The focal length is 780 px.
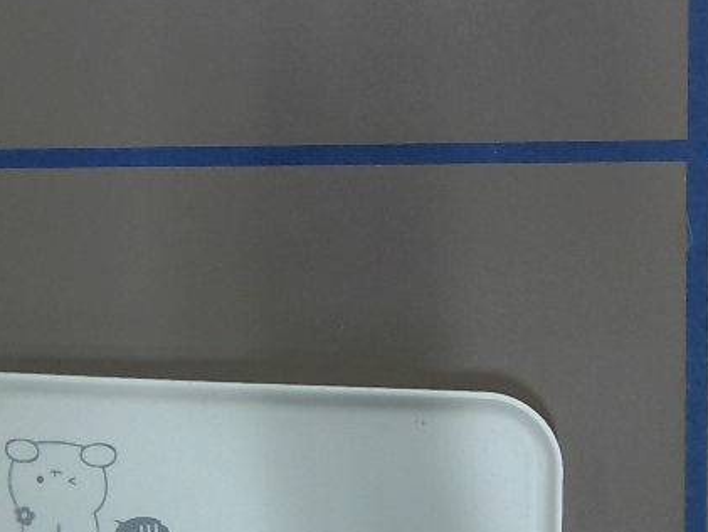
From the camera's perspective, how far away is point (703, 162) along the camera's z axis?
35.6 centimetres

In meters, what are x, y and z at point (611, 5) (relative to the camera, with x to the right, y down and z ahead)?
(0.121, -0.122, 0.360)

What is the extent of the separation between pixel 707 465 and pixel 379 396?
0.156 meters

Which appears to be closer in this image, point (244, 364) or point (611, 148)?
point (611, 148)

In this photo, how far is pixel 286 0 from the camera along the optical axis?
0.383 meters

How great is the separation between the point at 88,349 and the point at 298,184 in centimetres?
13.9

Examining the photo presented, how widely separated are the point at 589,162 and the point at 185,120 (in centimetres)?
20.0

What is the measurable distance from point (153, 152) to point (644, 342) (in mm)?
258

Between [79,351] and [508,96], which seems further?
[79,351]

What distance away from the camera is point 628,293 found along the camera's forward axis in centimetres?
36.3

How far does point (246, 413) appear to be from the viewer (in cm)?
38.9

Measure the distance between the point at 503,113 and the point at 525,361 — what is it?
119 millimetres

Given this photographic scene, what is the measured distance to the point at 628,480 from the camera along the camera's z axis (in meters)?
0.366

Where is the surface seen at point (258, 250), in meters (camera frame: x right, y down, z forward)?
(-0.048, -0.008, 0.389)

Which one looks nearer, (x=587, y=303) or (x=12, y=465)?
(x=587, y=303)

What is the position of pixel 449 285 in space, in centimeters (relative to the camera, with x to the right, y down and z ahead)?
(4.6, 0.9, 37.5)

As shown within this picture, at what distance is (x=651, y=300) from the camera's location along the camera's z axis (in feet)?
1.187

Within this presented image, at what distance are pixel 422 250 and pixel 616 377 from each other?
0.109 m

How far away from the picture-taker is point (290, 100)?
0.384 meters

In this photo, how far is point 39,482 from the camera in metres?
0.406

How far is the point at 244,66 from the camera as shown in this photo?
1.269 ft
